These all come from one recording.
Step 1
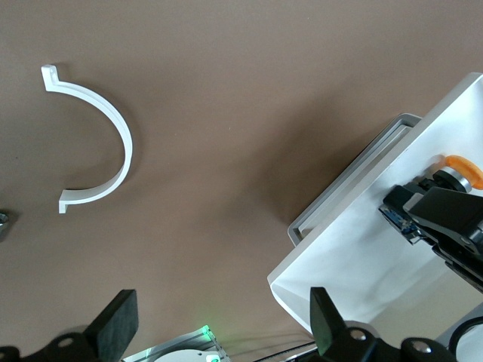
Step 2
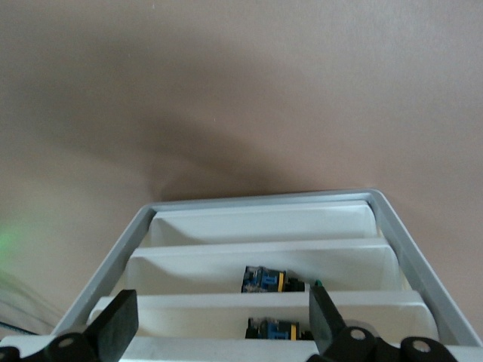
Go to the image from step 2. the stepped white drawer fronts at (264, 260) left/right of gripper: Right.
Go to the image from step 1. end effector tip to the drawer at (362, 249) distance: 0.25 m.
